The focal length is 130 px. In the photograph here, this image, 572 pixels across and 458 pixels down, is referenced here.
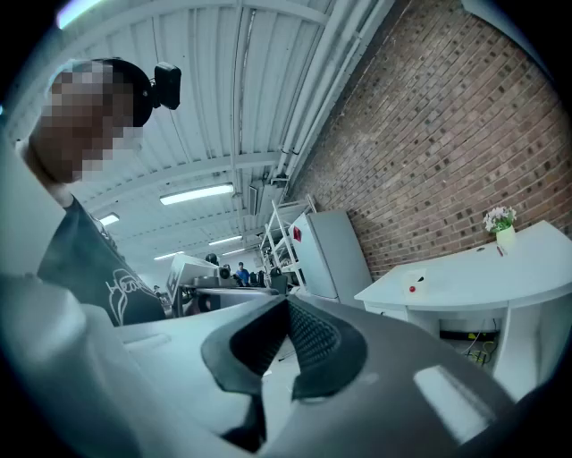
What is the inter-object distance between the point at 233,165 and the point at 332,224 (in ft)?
5.399

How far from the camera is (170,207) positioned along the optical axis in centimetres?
245.2

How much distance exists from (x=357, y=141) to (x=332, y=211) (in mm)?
764

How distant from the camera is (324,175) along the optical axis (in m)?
1.739

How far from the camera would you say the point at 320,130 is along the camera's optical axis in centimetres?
155.2

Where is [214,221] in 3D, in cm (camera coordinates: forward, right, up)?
(342.5, -191.9, 12.0)

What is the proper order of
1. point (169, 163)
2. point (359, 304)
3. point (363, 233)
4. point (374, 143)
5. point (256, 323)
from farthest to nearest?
point (169, 163) → point (363, 233) → point (359, 304) → point (374, 143) → point (256, 323)

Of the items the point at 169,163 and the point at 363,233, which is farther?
the point at 169,163

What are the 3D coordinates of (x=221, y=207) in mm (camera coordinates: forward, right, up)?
(3209, -1627, 473)

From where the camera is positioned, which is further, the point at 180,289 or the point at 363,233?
the point at 363,233

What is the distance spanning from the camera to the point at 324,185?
178.0 cm

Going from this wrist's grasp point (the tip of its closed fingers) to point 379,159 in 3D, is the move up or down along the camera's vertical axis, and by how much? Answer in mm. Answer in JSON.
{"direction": "up", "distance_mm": 632}

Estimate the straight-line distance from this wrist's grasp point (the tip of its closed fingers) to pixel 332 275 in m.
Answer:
1.185

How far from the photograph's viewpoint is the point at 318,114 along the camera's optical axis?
4.089ft

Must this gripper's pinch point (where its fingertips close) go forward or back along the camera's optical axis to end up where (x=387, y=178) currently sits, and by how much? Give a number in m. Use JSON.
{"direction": "forward", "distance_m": 0.852}

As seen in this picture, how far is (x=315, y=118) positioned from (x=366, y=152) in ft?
2.430

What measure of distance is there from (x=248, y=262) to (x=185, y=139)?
362.3 centimetres

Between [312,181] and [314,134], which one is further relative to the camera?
[312,181]

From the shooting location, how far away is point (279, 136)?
1.911m

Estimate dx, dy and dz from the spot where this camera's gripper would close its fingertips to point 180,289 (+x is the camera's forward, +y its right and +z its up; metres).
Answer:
(0.043, -0.138, -0.035)

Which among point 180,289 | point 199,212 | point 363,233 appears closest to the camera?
point 180,289

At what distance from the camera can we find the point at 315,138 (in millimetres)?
1680

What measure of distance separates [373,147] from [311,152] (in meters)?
1.044

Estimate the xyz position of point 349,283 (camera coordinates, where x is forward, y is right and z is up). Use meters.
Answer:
(1.156, 0.608, -0.543)

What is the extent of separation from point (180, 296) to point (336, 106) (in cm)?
192.9

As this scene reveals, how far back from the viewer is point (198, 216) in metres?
3.212

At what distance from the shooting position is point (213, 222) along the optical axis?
3411 mm
